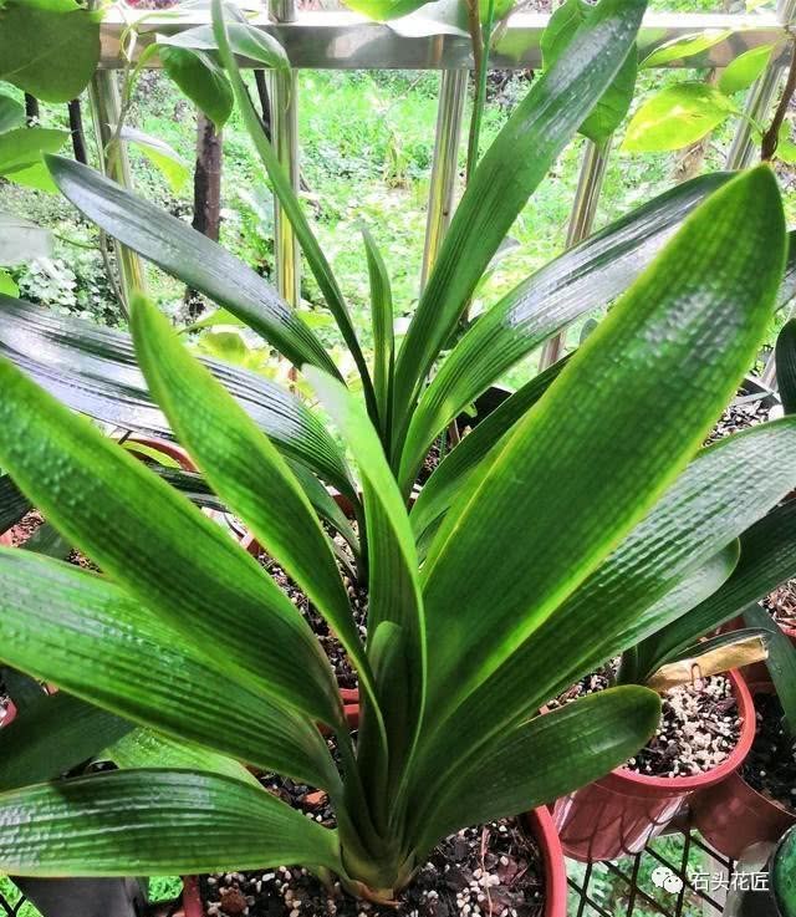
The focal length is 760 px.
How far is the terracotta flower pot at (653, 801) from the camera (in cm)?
76.9
